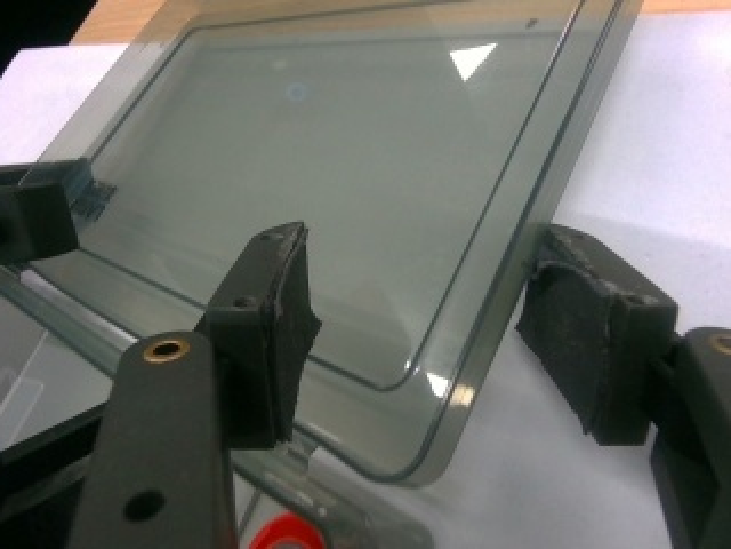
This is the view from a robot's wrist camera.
- How far does the camera sit from the lid seen at column 357, row 147?
a: 6 in b: 3 in
- a: 6 in
- camera to the spot at column 362, row 40 distance pls
a: 15 in b: 7 in
- b: 7 in
- In terms of depth, which comes first from the camera: the spot at column 78, row 179 or the spot at column 81, row 435?
a: the spot at column 78, row 179 b: the spot at column 81, row 435
- b: the spot at column 81, row 435
